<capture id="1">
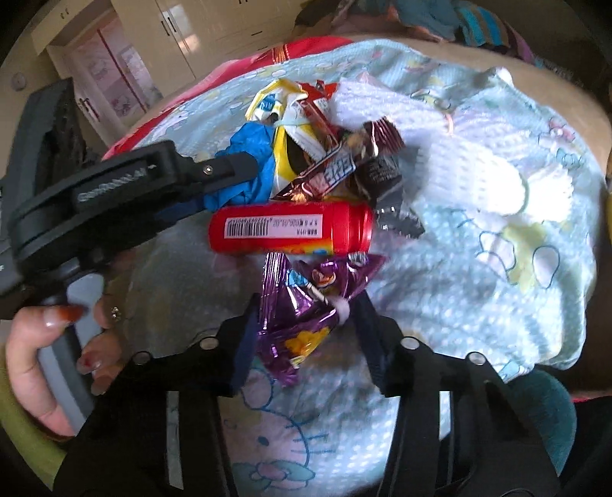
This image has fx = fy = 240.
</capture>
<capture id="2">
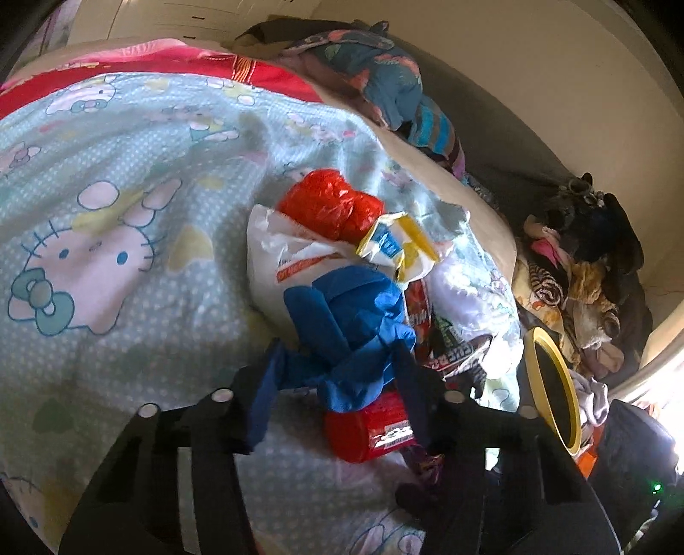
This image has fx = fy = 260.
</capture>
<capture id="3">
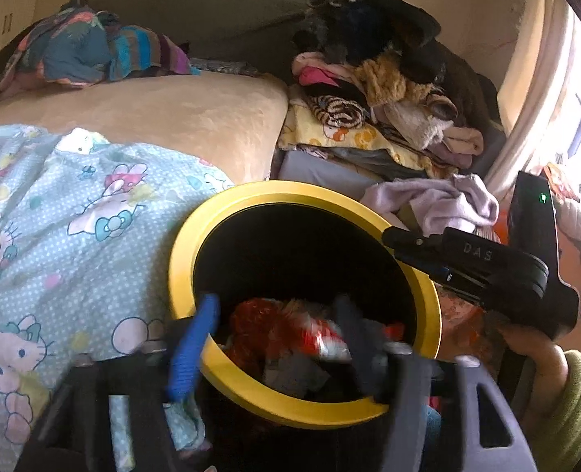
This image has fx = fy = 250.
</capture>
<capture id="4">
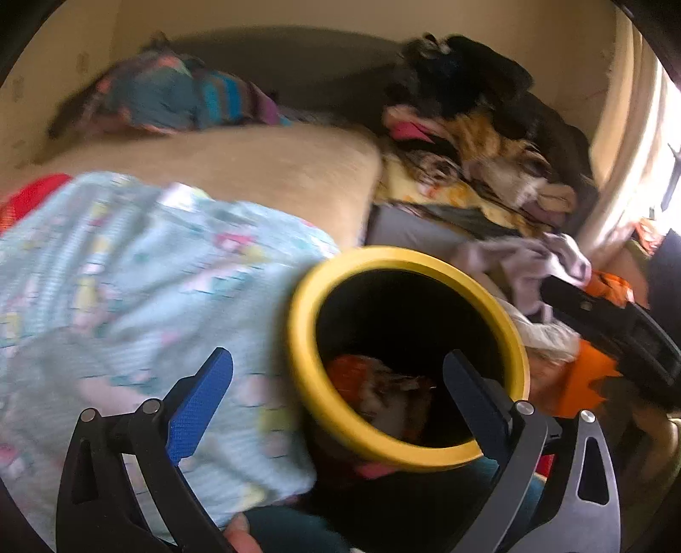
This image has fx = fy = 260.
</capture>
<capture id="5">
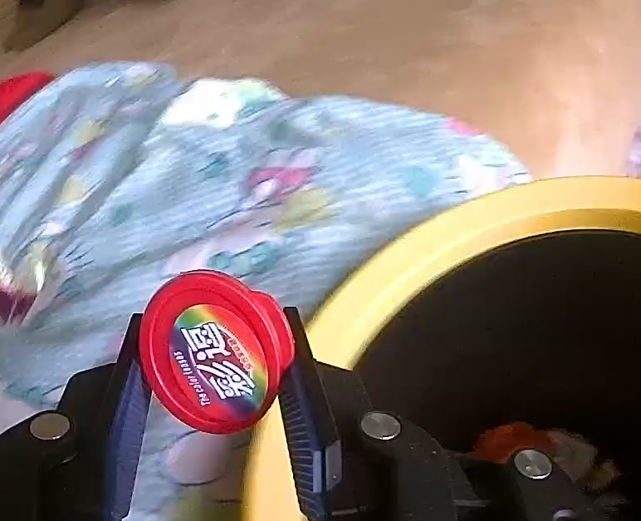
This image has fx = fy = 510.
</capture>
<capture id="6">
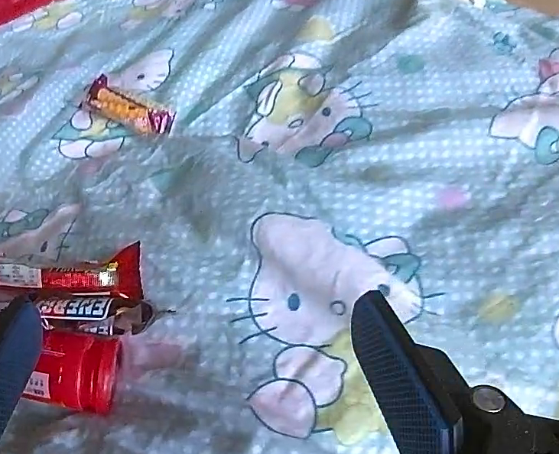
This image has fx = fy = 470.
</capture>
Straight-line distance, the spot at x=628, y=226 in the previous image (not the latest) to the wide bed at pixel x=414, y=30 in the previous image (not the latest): 14 inches.
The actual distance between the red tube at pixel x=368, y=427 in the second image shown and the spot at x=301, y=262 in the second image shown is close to 4 inches.
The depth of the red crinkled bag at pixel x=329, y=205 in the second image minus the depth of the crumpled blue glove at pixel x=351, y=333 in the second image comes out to 3 inches.
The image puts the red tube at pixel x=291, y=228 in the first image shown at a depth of 5 inches.
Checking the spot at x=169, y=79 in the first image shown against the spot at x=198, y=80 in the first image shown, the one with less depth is the spot at x=198, y=80 in the first image shown.
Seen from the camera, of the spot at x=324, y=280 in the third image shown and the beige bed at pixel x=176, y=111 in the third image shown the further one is the beige bed at pixel x=176, y=111 in the third image shown.
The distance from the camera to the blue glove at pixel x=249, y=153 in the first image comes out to 5 inches.
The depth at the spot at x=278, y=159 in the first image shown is 6 inches.
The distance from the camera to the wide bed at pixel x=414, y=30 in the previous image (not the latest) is 19 inches.
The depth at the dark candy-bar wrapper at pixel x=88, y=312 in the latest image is 7 inches.
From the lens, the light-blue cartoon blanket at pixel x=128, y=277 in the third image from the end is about 9 inches away.
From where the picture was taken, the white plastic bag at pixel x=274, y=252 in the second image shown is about 5 inches away.
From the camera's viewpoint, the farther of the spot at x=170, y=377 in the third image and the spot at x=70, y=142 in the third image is the spot at x=70, y=142 in the third image.
